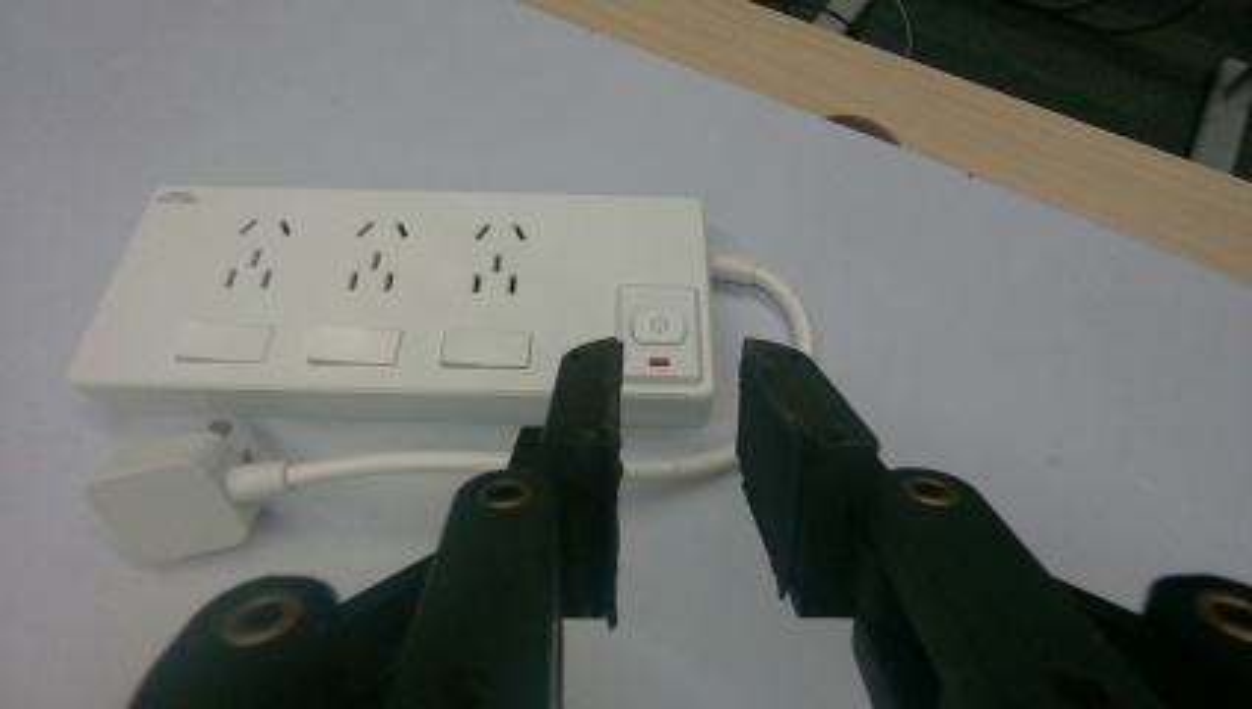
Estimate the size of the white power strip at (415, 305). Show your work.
True size ≈ 21.3 cm
Endpoints: (103, 299), (708, 312)
Size in the image = √((708 - 103)² + (312 - 299)²) = 605 px
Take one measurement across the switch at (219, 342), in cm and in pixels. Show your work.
True size ≈ 3.0 cm
Endpoints: (178, 342), (267, 342)
Size in the image = 267 - 178 = 89 px
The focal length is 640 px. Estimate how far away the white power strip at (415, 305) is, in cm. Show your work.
Distance from the camera = focal length × true size / size in the image = 640 × 21.3 / 605 = 22.5 cm
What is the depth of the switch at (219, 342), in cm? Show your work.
Distance from the camera = focal length × true size / size in the image = 640 × 3.0 / 89 = 21.6 cm
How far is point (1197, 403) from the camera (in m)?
0.240
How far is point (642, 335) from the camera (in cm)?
22.0
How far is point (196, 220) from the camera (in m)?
0.241
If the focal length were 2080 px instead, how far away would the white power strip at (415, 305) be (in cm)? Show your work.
Distance from the camera = focal length × true size / size in the image = 2080 × 21.3 / 605 = 73.2 cm
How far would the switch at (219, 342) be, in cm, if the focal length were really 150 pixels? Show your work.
Distance from the camera = focal length × true size / size in the image = 150 × 3.0 / 89 = 5.1 cm
